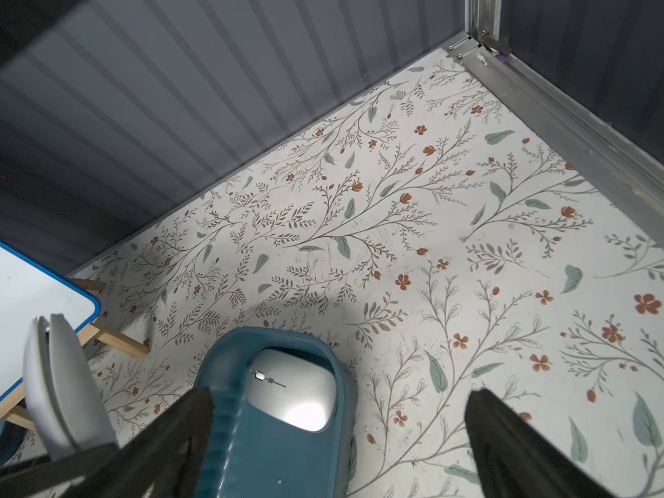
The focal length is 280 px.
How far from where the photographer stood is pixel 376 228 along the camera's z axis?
0.355m

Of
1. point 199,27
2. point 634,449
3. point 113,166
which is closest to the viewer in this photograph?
point 634,449

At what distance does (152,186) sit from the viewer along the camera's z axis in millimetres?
558

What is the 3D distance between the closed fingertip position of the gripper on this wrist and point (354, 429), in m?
0.210

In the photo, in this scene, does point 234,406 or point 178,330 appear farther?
point 178,330

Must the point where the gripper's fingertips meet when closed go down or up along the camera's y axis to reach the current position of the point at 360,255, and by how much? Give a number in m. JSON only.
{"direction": "up", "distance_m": 0.042}

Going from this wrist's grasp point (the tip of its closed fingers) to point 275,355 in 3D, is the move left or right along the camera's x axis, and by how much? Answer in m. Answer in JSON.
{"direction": "left", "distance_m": 0.066}

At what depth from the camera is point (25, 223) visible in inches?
21.64

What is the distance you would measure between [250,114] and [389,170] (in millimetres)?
276

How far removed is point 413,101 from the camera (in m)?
0.423

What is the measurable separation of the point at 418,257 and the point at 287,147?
31.6cm

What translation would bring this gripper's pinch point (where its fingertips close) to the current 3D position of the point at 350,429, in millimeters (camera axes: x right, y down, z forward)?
(13, 101, 156)

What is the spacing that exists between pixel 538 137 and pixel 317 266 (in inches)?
11.95

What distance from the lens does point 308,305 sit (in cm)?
35.1

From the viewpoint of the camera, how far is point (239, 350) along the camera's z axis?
0.316 m

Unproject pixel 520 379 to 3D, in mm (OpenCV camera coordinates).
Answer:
(161, 104, 233)

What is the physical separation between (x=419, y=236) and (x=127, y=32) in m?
0.454

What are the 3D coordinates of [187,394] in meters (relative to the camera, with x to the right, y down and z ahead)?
(-0.046, 0.043, 0.092)

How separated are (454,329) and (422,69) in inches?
15.27

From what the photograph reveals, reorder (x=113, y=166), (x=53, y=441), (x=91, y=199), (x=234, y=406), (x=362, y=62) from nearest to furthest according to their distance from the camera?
(x=53, y=441), (x=234, y=406), (x=362, y=62), (x=113, y=166), (x=91, y=199)

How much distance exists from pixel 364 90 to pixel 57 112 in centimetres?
48.3

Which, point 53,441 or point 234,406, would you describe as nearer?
point 53,441

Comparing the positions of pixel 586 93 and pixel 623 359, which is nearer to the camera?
pixel 623 359

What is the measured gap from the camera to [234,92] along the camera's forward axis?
461mm

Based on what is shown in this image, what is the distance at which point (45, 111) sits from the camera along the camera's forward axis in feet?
1.381

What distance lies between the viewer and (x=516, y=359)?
0.787 ft

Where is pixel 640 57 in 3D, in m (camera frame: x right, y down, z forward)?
(0.308, -0.177, 0.262)
